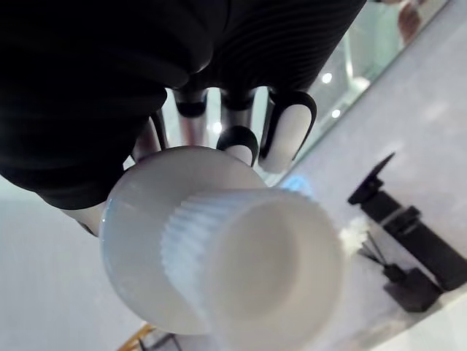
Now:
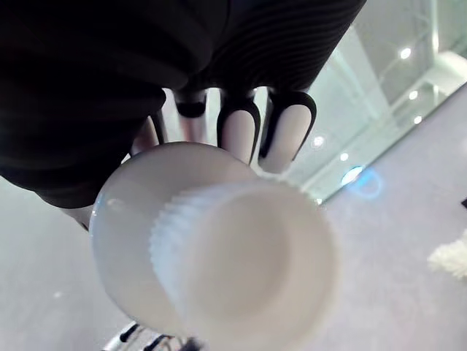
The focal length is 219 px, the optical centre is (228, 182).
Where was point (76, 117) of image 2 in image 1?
on the gripper
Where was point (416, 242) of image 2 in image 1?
hidden
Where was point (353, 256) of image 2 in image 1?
hidden
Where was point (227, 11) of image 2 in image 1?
on the gripper
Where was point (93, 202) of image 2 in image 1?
on the gripper
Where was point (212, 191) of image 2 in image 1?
moved
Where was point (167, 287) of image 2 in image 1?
on the gripper
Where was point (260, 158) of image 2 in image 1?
on the gripper
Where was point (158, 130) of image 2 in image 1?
on the gripper
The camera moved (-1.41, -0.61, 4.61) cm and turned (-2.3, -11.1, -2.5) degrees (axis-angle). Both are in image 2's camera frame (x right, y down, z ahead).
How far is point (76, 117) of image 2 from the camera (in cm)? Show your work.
Match in image 1: it moves with the camera, so can't triangulate
Depth by eye ≈ 5.2 cm
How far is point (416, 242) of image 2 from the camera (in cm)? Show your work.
Match in image 1: hidden, so can't triangulate
Depth by eye ≈ 36.0 cm
